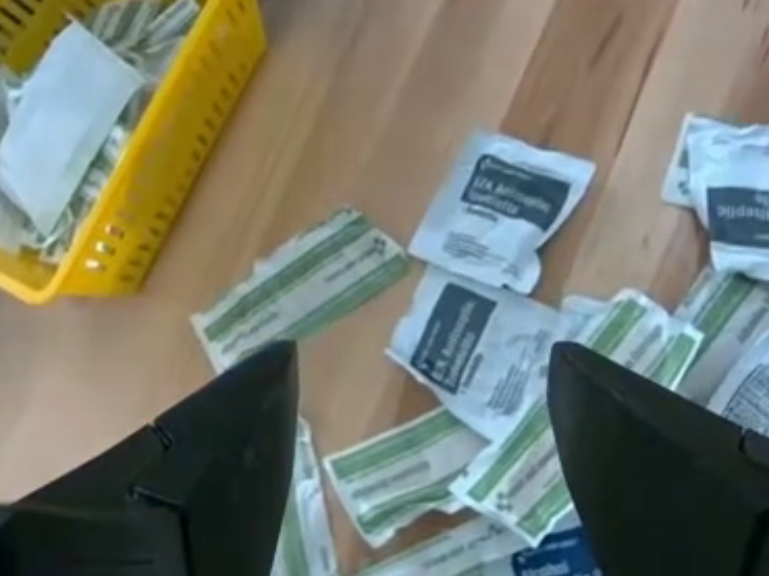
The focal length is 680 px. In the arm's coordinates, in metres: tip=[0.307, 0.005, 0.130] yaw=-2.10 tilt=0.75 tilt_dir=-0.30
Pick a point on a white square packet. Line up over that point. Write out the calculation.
White square packet: at (514, 186)
Spot straight below the gripper: (473, 455)
Error right in the picture ≈ 0.020 m
Error up in the picture ≈ 0.094 m
Picture right, in the arm's axes = (cos(yaw), sin(yaw)) = (cos(-2.10), sin(-2.10)) = (-0.505, -0.863)
Picture up, in the arm's axes = (-sin(yaw), cos(yaw)) = (0.863, -0.505)
Move = error right × picture right + error up × picture up = 0.020 × (-0.505, -0.863) + 0.094 × (0.863, -0.505) = (0.071, -0.065) m
Target = tip + move = (0.307, 0.005) + (0.071, -0.065) = (0.378, -0.060) m
Distance to move = √(0.071² + (-0.065)²) = 0.096 m
Lined up already (within 0.02 m)? 0.096 ≥ 0.02, so no
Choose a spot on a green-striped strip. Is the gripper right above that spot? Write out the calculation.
Green-striped strip: at (408, 439)
Spot straight below the gripper: (473, 455)
Error right in the picture ≈ -0.022 m
Error up in the picture ≈ 0.007 m
Picture right, in the arm's axes = (cos(yaw), sin(yaw)) = (cos(-2.10), sin(-2.10)) = (-0.505, -0.863)
Picture up, in the arm's axes = (-sin(yaw), cos(yaw)) = (0.863, -0.505)
Move = error right × picture right + error up × picture up = -0.022 × (-0.505, -0.863) + 0.007 × (0.863, -0.505) = (0.017, 0.015) m
Target = tip + move = (0.307, 0.005) + (0.017, 0.015) = (0.324, 0.020) m
Distance to move = √(0.017² + 0.015²) = 0.023 m
Lined up (within 0.02 m)? 0.023 ≥ 0.02, so no
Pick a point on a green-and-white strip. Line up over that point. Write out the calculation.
Green-and-white strip: at (343, 260)
Spot straight below the gripper: (473, 455)
Error right in the picture ≈ -0.045 m
Error up in the picture ≈ 0.072 m
Picture right, in the arm's axes = (cos(yaw), sin(yaw)) = (cos(-2.10), sin(-2.10)) = (-0.505, -0.863)
Picture up, in the arm's axes = (-sin(yaw), cos(yaw)) = (0.863, -0.505)
Move = error right × picture right + error up × picture up = -0.045 × (-0.505, -0.863) + 0.072 × (0.863, -0.505) = (0.085, 0.002) m
Target = tip + move = (0.307, 0.005) + (0.085, 0.002) = (0.392, 0.007) m
Distance to move = √(0.085² + 0.002²) = 0.085 m
Lined up already (within 0.02 m)? 0.085 ≥ 0.02, so no
